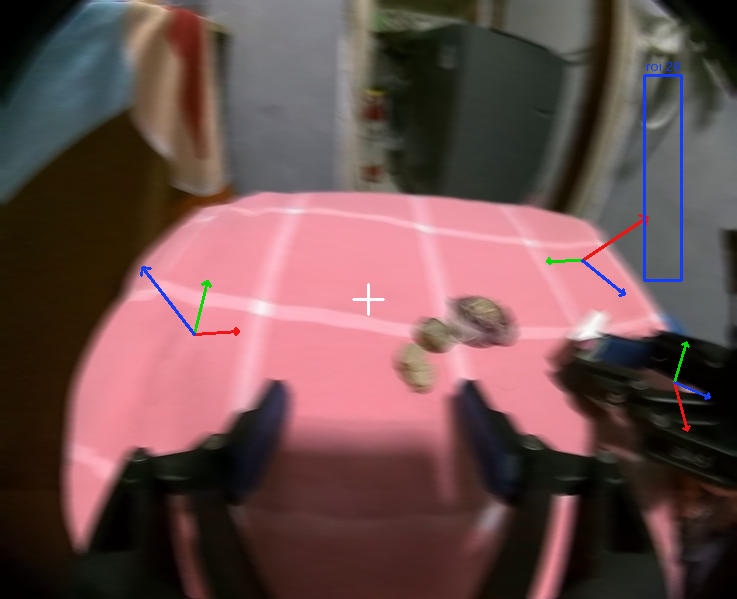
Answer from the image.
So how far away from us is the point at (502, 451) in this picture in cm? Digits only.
6.9
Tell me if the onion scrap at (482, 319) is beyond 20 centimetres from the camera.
No.
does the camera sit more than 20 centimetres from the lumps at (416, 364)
No.
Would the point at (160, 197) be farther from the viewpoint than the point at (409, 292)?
Yes.
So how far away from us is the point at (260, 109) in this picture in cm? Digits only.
39.0
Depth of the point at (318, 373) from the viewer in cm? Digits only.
12.7
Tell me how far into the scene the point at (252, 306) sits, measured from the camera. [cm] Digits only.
14.2
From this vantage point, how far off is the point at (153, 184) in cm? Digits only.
19.4
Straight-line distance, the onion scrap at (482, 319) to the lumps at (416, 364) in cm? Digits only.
4.8
